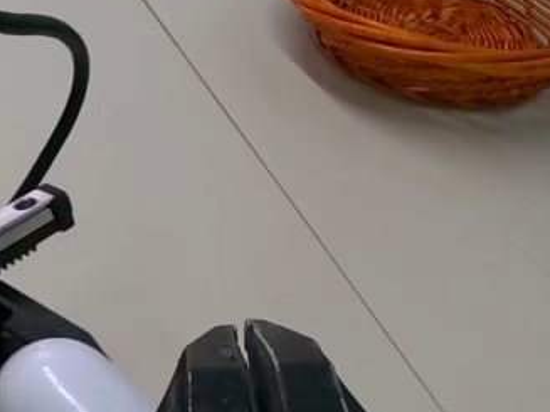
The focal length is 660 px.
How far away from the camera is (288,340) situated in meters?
0.085

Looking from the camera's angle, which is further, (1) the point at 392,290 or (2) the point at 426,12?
(2) the point at 426,12

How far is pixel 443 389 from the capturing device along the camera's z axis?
365 millimetres

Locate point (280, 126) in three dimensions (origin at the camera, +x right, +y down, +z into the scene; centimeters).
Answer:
(0.3, -6.0, 52.1)

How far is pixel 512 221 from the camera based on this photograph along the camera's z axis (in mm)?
486

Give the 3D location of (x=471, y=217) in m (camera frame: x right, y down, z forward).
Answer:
(0.137, 0.009, 0.481)

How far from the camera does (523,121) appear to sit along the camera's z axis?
0.583 metres

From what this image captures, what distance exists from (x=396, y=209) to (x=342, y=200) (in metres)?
0.038

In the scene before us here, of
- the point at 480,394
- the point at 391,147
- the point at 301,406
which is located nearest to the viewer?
the point at 301,406

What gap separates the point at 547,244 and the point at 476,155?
9.5 cm

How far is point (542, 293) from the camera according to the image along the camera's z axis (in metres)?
0.438

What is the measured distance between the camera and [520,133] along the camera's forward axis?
0.570m

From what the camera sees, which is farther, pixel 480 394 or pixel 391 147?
pixel 391 147

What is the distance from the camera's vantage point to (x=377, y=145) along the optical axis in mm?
523

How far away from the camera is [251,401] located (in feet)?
0.233

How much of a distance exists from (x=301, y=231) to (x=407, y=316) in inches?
3.47

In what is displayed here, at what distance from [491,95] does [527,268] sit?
16.8 cm

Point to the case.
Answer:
(61, 401)
